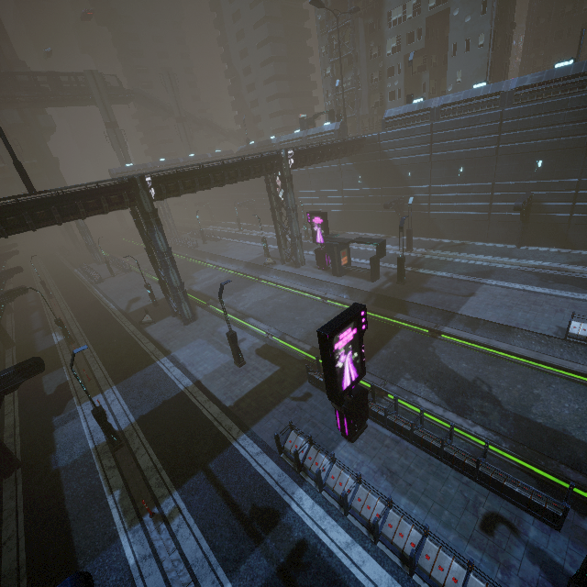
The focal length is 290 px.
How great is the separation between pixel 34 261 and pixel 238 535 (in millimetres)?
75495

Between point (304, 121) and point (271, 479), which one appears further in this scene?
point (304, 121)

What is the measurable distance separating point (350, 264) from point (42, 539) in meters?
26.8

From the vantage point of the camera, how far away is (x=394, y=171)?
34.3 meters

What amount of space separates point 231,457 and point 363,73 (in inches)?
2111

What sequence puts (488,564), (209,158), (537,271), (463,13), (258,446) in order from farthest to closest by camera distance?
(209,158)
(463,13)
(537,271)
(258,446)
(488,564)

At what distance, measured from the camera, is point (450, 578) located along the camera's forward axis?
8172mm

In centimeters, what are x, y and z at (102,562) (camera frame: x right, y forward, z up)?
(-675, 1037, -951)

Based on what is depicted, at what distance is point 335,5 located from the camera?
144 feet

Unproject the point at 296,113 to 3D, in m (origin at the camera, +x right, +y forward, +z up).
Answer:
(0.71, 64.81, 39.80)

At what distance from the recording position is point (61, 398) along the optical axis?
19078 millimetres

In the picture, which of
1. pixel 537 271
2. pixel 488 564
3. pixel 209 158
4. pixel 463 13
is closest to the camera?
pixel 488 564

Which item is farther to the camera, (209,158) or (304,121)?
(209,158)

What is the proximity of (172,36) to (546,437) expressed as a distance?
98.8 meters

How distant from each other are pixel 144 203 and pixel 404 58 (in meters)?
42.7

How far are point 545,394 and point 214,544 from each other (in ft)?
53.7

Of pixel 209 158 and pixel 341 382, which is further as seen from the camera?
pixel 209 158

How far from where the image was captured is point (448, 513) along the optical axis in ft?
32.7

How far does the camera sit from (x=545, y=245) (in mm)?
27094

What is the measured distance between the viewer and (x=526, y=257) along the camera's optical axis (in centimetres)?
2595

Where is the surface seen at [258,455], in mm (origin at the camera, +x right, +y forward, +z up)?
(-1574, 13086, -7218)

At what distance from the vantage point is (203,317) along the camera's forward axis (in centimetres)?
2597

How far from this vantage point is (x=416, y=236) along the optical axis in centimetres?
3566
